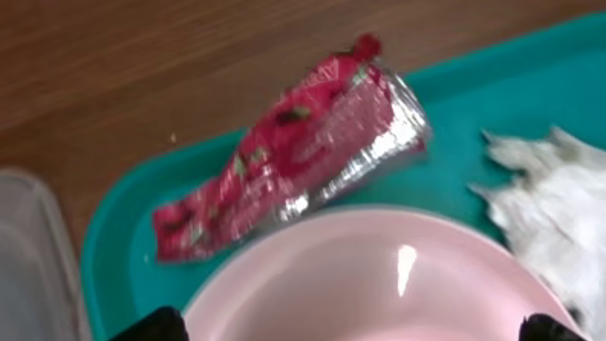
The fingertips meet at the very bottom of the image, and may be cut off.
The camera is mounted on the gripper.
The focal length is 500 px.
### From the wrist camera view, how far is the wrapper @ column 345, row 126 from the fingertips? Tell me briefly.
0.134 m away.

### Q: lateral offset of the round plate @ column 355, row 323 from the end effector's fingertips. Tell me briefly.
My estimate is 0.001 m right.

### Let me know the depth of the round plate @ column 355, row 323. Tell me briefly.
Maybe 0.219 m.

